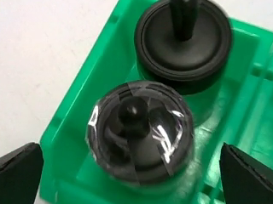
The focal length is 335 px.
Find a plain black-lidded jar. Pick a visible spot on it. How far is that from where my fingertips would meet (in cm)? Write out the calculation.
Where the fingertips would meet: pixel (130, 152), depth ~ 14.9 cm
Plain black-lidded jar: pixel (181, 38), depth ~ 19.5 cm
Forward = object depth - fingertip depth = 19.5 - 14.9 = 4.6 cm
Right of the fingertips ~ 2.8 cm
Down from the fingertips ~ -6.2 cm
Distance = sqrt(forward**2 + right**2 + down**2) = sqrt(4.6**2 + 2.8**2 + (-6.2)**2) = 8.2 cm
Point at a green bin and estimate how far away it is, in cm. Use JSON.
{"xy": [67, 136], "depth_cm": 24.5}
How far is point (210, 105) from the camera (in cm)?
24.7
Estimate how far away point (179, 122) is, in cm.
18.4
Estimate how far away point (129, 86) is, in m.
0.196
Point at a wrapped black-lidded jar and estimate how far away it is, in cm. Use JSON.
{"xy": [139, 132], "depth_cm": 16.9}
